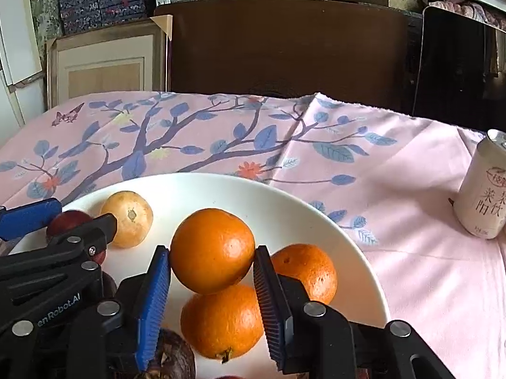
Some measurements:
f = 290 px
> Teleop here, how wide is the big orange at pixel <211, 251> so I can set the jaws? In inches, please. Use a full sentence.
Edge to edge, the big orange at pixel <211, 251> spans 1.3 inches.
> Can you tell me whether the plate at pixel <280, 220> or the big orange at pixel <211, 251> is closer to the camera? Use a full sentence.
Of the plate at pixel <280, 220> and the big orange at pixel <211, 251>, the lower depth value goes to the big orange.
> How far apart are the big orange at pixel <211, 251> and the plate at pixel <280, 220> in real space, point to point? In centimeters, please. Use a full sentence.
The big orange at pixel <211, 251> and the plate at pixel <280, 220> sit about 11.4 centimeters from each other.
